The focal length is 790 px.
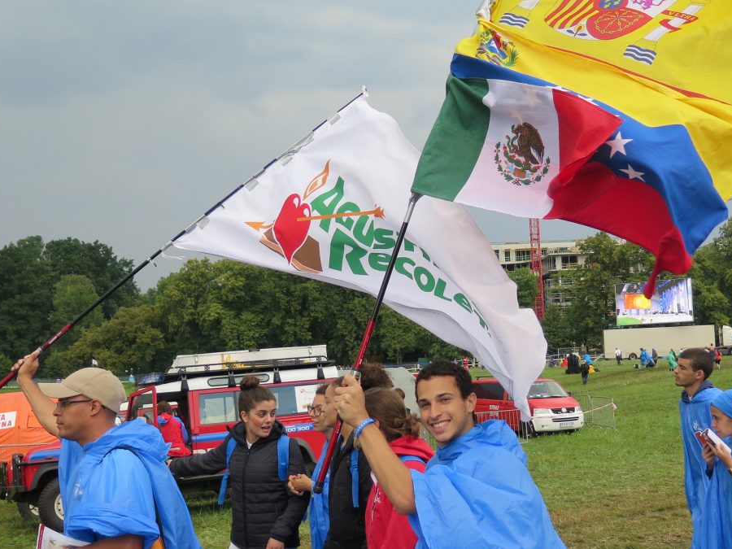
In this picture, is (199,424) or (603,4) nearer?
(603,4)

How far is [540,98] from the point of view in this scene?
187 inches

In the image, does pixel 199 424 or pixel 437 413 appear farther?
pixel 199 424

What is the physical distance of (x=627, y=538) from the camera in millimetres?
8864

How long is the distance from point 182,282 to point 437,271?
63160 mm

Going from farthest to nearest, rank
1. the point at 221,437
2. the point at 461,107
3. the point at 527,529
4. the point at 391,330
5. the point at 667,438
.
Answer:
1. the point at 391,330
2. the point at 667,438
3. the point at 221,437
4. the point at 461,107
5. the point at 527,529

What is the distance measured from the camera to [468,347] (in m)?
4.94

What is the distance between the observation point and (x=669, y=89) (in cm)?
497

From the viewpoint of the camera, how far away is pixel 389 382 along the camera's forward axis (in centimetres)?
531

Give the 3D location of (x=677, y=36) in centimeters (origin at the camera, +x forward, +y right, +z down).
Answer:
(515, 205, -157)

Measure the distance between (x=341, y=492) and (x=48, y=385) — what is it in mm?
1628

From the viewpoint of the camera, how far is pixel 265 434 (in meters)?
5.30

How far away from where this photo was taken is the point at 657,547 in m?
8.42

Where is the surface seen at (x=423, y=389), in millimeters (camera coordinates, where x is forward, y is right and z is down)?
(3317, 240, 481)

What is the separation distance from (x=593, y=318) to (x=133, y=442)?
72372 millimetres

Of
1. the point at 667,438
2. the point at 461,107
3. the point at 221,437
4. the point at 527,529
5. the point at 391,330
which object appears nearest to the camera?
the point at 527,529

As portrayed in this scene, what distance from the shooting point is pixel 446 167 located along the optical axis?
475 cm

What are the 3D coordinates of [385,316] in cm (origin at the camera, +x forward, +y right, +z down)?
(6289, 152, 336)

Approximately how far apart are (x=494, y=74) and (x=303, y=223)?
163cm

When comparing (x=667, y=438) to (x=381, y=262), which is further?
(x=667, y=438)

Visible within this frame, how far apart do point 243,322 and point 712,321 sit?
142 ft

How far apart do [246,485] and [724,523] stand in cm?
350

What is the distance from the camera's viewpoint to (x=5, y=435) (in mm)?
20349
